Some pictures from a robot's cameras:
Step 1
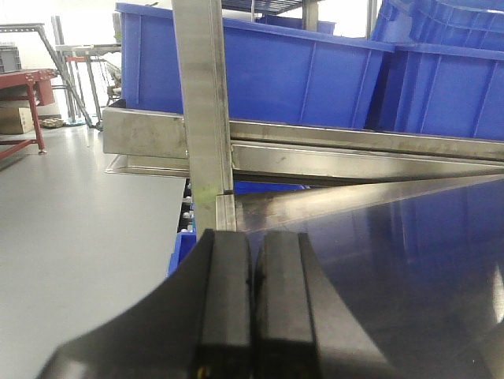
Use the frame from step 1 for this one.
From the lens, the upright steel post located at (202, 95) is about 0.514 m away.
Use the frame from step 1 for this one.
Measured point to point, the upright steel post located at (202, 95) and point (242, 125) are 0.093 m apart.
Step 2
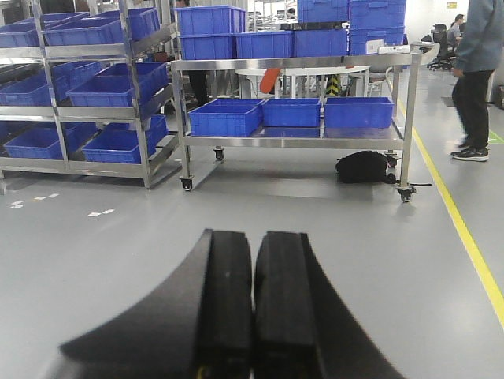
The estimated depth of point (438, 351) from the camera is 1.254 m.
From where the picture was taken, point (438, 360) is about 1.223 m away.
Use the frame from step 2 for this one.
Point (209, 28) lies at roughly 2.411 m from the camera.
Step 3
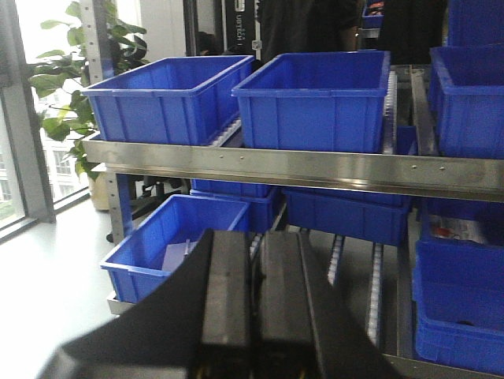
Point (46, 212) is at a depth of 2.116 m.
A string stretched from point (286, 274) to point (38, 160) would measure 2.596 m.
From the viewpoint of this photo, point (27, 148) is 2.312 m away.
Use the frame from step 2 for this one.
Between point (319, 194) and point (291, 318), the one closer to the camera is point (291, 318).
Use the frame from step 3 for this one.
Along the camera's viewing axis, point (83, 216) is 2.188 m out.
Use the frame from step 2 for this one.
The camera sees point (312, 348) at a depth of 0.068 m.
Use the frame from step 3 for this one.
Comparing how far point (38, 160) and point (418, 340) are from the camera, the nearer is point (418, 340).
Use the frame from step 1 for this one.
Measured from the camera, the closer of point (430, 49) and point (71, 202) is point (430, 49).
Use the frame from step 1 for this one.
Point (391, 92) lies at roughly 0.699 m from the camera.
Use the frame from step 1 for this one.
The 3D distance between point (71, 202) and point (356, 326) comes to 2.189 m.
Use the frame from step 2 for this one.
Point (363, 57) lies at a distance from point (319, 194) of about 0.853 m.
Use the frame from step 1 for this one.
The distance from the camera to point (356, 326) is 0.076 m.
